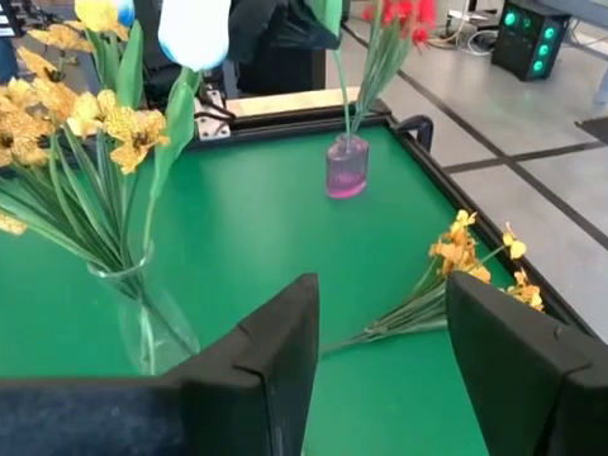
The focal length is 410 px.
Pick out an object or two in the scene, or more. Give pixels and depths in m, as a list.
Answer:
- white bud (195, 32): 0.205 m

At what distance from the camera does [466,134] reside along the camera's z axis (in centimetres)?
241.5

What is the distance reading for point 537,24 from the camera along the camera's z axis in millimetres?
2815

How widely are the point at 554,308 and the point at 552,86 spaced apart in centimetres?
320.6

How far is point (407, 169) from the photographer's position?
0.646 m

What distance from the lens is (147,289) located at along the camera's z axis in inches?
13.21

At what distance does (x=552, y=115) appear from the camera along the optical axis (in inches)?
101.34

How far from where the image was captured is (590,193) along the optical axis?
1932 mm

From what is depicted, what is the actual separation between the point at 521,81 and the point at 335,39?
10.417 feet

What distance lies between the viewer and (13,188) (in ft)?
0.832

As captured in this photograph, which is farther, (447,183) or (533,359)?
(447,183)

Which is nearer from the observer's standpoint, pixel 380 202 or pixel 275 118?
pixel 380 202

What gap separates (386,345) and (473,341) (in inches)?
13.21

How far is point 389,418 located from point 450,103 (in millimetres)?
2765

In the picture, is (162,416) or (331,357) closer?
(162,416)

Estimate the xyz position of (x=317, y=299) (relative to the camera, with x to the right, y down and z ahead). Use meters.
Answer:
(0.003, 0.016, 0.093)

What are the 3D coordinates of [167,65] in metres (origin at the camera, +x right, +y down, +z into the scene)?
(-0.190, -0.230, 0.595)

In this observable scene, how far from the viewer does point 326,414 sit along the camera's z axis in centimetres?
35.6
